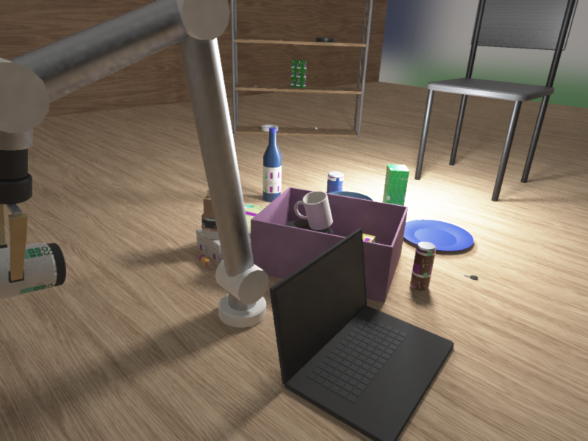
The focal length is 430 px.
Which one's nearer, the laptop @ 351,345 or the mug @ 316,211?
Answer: The laptop.
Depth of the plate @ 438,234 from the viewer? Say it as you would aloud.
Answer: One thousand five hundred sixty-five millimetres.
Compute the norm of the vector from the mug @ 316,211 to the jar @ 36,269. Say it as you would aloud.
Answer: Seven hundred forty millimetres.
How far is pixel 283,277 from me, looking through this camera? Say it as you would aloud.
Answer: One thousand two hundred sixty-one millimetres.
